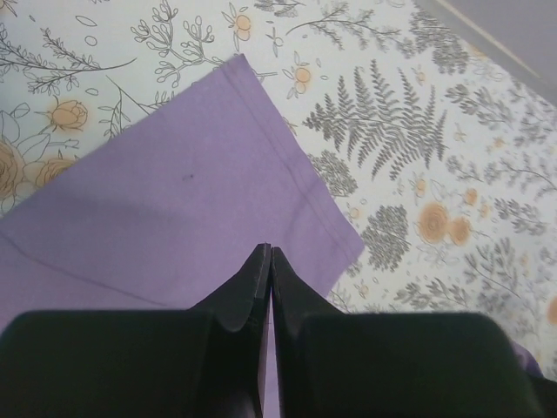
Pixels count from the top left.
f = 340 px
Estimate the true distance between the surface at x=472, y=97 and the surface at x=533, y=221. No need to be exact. ~179 millimetres.
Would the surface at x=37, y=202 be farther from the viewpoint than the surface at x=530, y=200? No.
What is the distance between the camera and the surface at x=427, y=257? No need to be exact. ~337 millimetres.
